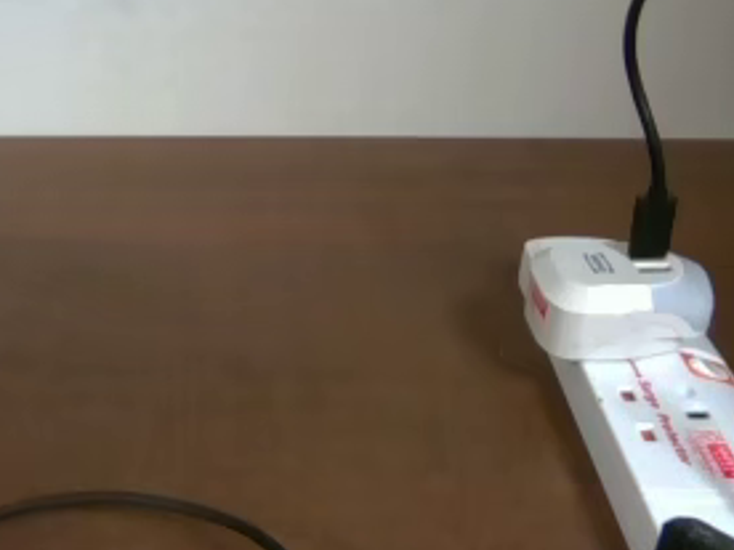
Prompt: Work out how far the point at (163, 224) is from the camera's viewpoint. Answer in a sentence.
Response: I'd estimate 504 millimetres.

Prompt: Compute the depth of the point at (381, 251) in camera coordinates. Answer in a sentence.
Response: The camera is 497 millimetres from the point at (381, 251).

Prompt: Is the point at (429, 391) nearer the camera than the point at (676, 189) is?
Response: Yes.

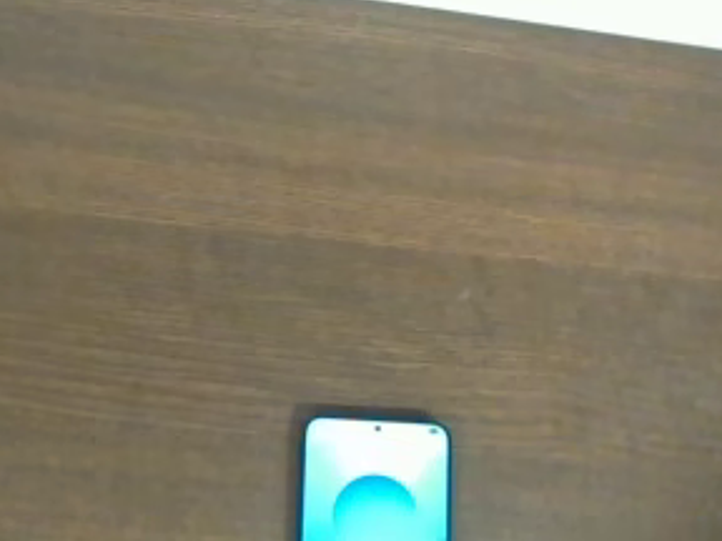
Prompt: Work out how far the point at (653, 527) is from the camera's viewpoint. Answer in a sentence.
Response: I'd estimate 439 millimetres.

Prompt: Compute the depth of the point at (612, 432) in camera coordinates. Answer in a sentence.
Response: The camera is 449 millimetres from the point at (612, 432).

Prompt: Is the point at (196, 507) nearer the camera than the point at (537, 26) is?
Response: Yes.

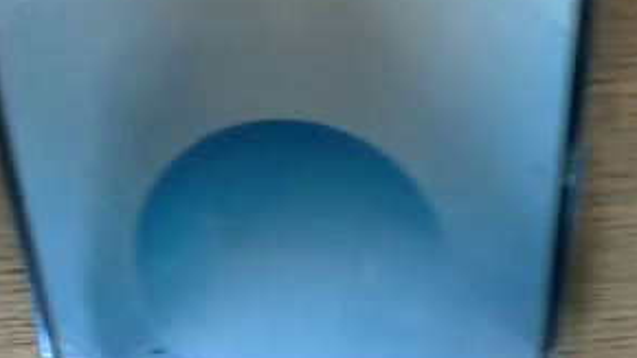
Prompt: Work out how far the point at (607, 315) is from the camera's viewpoint. Answer in a sentence.
Response: I'd estimate 108 millimetres.

Prompt: Compute the depth of the point at (227, 86) in camera coordinates. Answer in a sentence.
Response: The camera is 92 millimetres from the point at (227, 86).

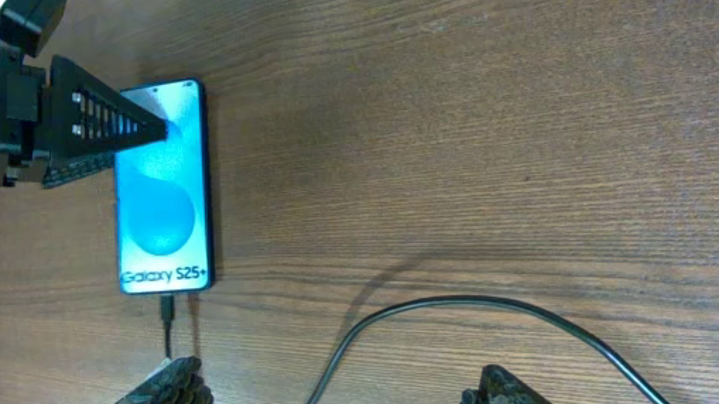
Prompt: Work out how far the point at (503, 160) is from the camera's viewpoint. Answer in a sentence.
Response: I'd estimate 253 millimetres.

Prompt: Compute the depth of the point at (531, 225) in camera coordinates. Answer in a sentence.
Response: The camera is 244 millimetres from the point at (531, 225).

